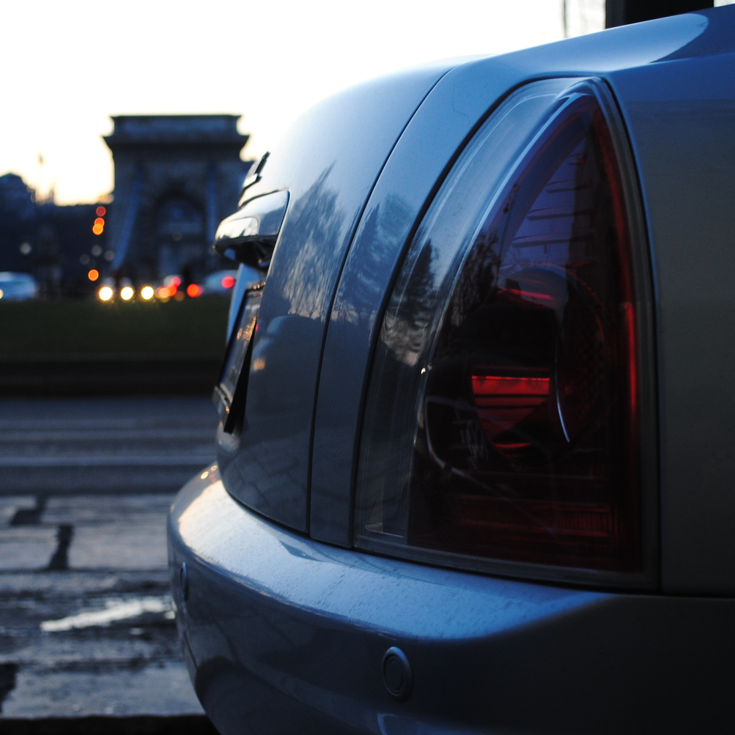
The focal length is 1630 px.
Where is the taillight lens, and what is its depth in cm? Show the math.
Pixel: (516, 355)
Edge pixels: (484, 566), (555, 80)
Apparent size = √((555 - 484)² + (566 - 80)²) = 491 px
Real size ≈ 38.0 cm
Depth = focal length × real size / apparent size = 1630 × 38.0 / 491 = 126.2 cm
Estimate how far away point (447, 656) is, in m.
1.23
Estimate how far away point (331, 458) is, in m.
1.37
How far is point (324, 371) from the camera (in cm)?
138.8
